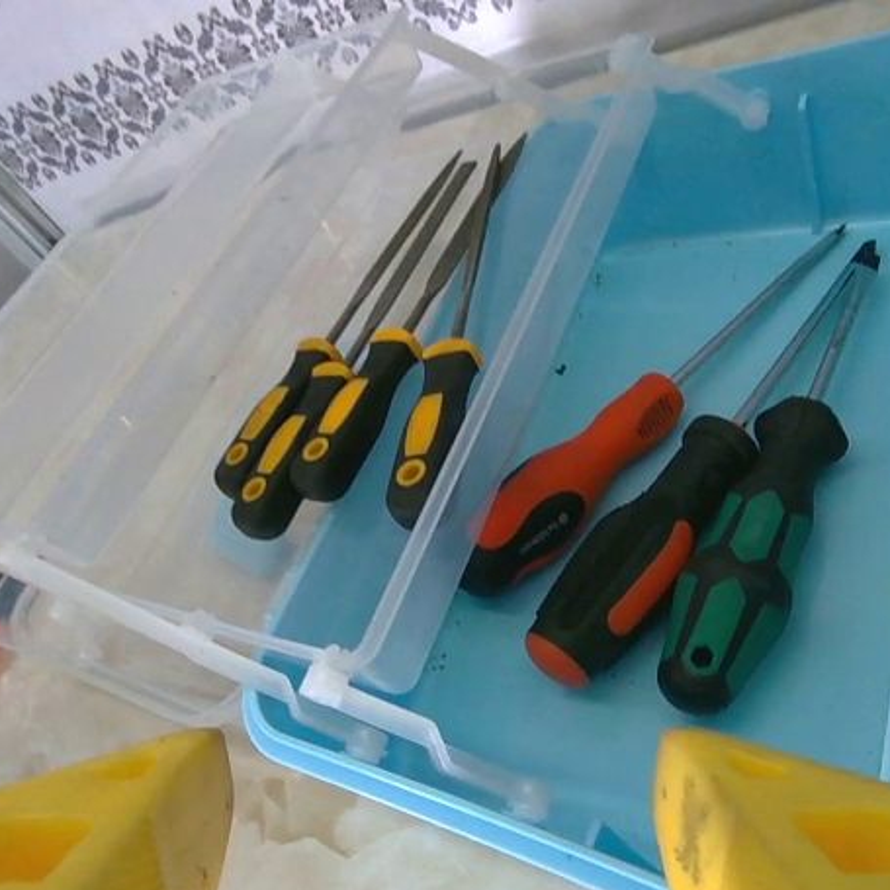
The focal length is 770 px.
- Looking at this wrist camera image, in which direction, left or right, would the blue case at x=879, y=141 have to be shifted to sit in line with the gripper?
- left
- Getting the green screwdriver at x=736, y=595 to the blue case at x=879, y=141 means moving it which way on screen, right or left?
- right
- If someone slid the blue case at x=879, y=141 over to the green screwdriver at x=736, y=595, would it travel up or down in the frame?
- down
